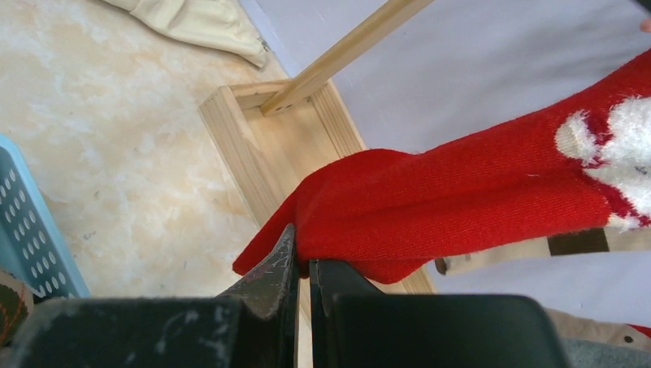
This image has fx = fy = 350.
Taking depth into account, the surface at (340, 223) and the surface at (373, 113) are 0.517 m apart.
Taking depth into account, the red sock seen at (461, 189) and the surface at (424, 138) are 0.506 m apart.
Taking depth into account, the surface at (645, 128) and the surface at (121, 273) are 0.357 m apart.
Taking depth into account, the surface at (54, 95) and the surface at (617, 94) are 0.404 m apart.
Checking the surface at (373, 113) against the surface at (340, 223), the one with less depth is the surface at (340, 223).
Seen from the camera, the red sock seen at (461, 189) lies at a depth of 0.106 m.
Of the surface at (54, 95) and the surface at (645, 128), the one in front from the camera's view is the surface at (645, 128).
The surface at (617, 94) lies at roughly 0.094 m from the camera.
